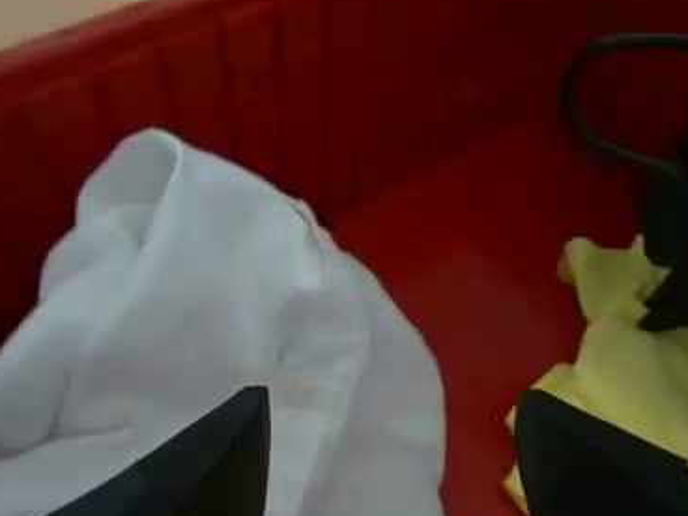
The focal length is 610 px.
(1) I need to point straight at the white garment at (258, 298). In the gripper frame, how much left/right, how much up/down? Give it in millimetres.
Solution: left 49 millimetres, down 24 millimetres
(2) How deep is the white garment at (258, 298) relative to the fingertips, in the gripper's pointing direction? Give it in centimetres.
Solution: 14.2 centimetres
